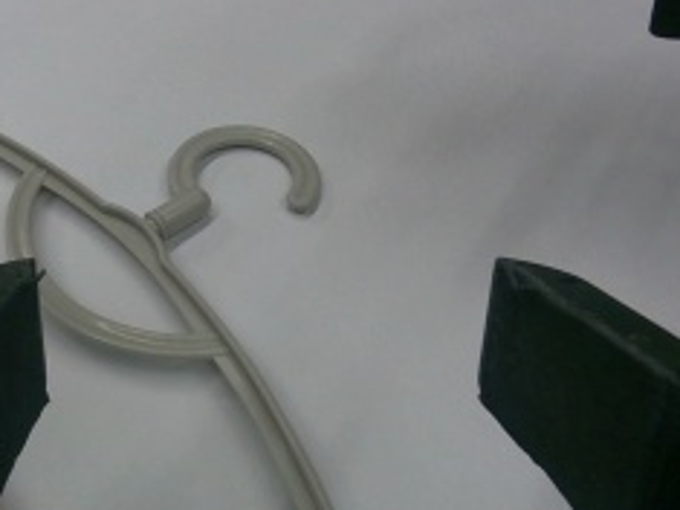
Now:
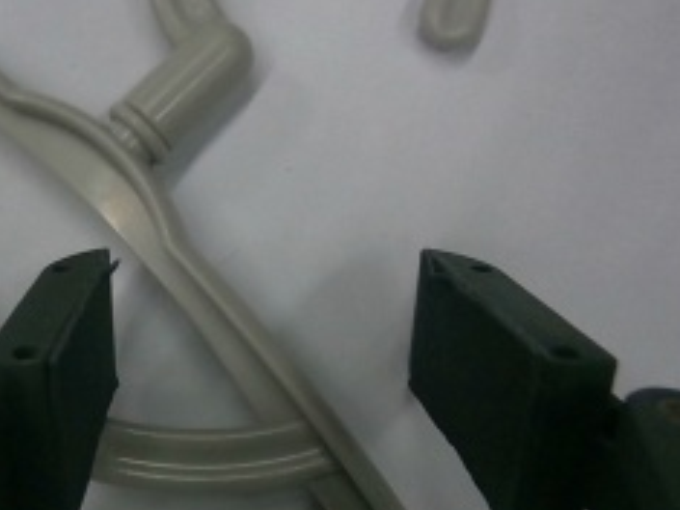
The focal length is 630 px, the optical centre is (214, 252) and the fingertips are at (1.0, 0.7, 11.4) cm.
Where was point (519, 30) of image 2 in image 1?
[333, 208]
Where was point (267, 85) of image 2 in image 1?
[217, 220]
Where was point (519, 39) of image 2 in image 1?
[333, 211]
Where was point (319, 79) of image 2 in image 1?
[241, 219]
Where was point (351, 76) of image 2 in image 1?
[256, 219]
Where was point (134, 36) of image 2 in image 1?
[157, 195]
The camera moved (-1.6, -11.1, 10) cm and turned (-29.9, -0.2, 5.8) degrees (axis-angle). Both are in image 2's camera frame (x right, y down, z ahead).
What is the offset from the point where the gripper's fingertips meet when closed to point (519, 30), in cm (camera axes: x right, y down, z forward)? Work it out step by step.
Same point in image 1: (333, 208)
Lens distortion: small
With the camera's turn undone = (333, 208) rotated by (29.9, 0.2, -5.8) degrees = (335, -187)
Parallax in y = -187 - 30 = -217 px
Pixels from centre = -187 - 252 = -439 px
Depth = (focal length * move down - pixels from centre * move ahead) / parallax = (630 * (-11.1) - (-439) * 10) / (-217) = (-6993 - (-4390)) / (-217) = -2603 / (-217) = 12.0 cm
Right of the camera = (x - centre x) * depth / focal length = (519 - 214) * 12.0 / 630 = 5.8 cm
Down from the camera = (y - centre y) * depth / focal length = (30 - 252) * 12.0 / 630 = -4.2 cm
Offset = (right, down, depth) - fingertips = (5.8, -4.2, 12.0) - (1.0, 0.7, 11.4) = (4.8, -4.9, 0.6) cm
Between the fingers? no
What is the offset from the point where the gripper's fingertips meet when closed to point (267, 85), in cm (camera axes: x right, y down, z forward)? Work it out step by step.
Same point in image 1: (217, 220)
Lens distortion: small
With the camera's turn undone = (217, 220) rotated by (29.9, 0.2, -5.8) degrees = (197, -154)
Parallax in y = -154 - 85 = -239 px
Pixels from centre = -154 - 252 = -406 px
Depth = (focal length * move down - pixels from centre * move ahead) / parallax = (630 * (-11.1) - (-406) * 10) / (-239) = (-6993 - (-4060)) / (-239) = -2933 / (-239) = 12.3 cm
Right of the camera = (x - centre x) * depth / focal length = (267 - 214) * 12.3 / 630 = 1.0 cm
Down from the camera = (y - centre y) * depth / focal length = (85 - 252) * 12.3 / 630 = -3.3 cm
Offset = (right, down, depth) - fingertips = (1.0, -3.3, 12.3) - (1.0, 0.7, 11.4) = (0.0, -4.0, 0.9) cm
Between the fingers? no
